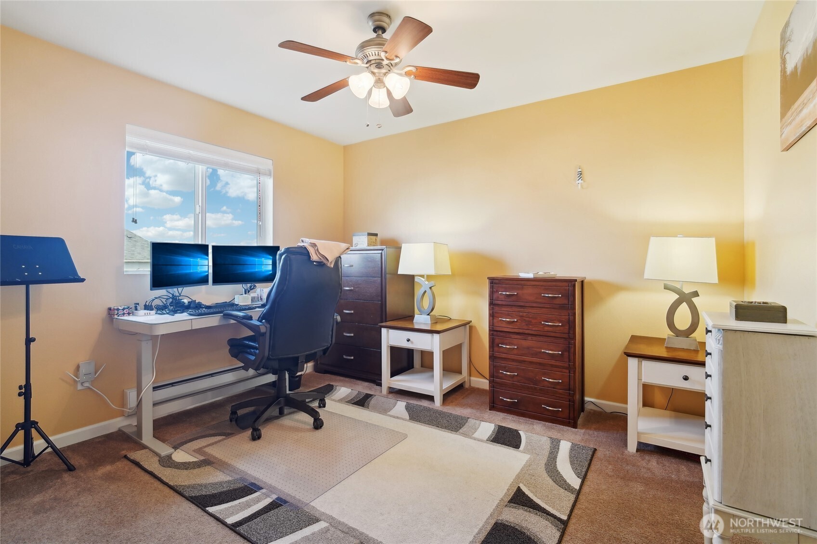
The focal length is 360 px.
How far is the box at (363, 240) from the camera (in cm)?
366.1
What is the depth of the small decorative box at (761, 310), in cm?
133.5
